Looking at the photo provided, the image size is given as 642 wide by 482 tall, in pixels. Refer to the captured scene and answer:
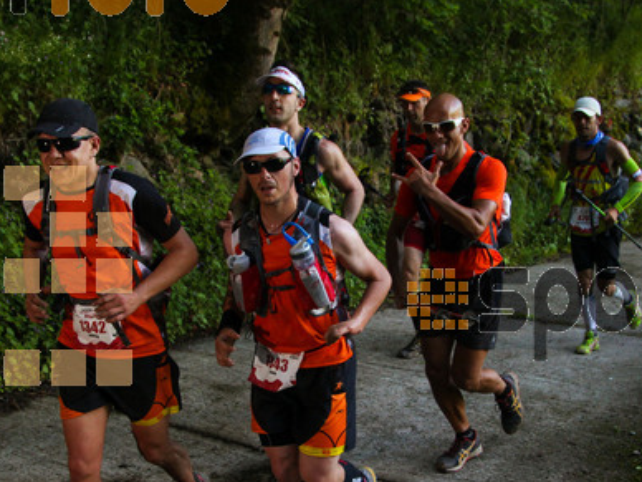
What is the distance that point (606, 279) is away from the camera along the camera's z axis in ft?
23.9

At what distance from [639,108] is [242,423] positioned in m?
12.1

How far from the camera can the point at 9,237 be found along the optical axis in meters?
6.55

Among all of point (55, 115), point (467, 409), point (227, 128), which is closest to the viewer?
point (55, 115)

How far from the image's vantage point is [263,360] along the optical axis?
3.63m

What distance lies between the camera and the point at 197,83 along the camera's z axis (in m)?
8.92

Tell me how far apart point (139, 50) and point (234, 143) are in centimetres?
129

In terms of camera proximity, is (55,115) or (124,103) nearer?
(55,115)

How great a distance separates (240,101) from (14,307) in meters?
3.47

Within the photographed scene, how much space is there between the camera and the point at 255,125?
894 centimetres

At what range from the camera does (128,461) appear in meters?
4.98

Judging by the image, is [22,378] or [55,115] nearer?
[55,115]

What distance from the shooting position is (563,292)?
30.1 ft

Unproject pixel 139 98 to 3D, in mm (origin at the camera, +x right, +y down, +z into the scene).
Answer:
(-1709, -1329, 8126)

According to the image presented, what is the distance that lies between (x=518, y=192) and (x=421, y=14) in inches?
106

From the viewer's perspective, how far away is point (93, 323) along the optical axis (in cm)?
357

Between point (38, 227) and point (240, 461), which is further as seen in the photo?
point (240, 461)

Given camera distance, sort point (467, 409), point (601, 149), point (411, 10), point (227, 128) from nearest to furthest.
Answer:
point (467, 409), point (601, 149), point (227, 128), point (411, 10)

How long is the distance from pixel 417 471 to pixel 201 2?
19.9 ft

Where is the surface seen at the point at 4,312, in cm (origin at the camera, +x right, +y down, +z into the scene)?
(-235, 53, 624)

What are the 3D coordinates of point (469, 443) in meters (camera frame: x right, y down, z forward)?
(0.88, 1.20, 4.94)

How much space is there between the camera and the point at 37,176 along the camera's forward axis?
7070 millimetres

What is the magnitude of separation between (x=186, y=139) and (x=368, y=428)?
166 inches
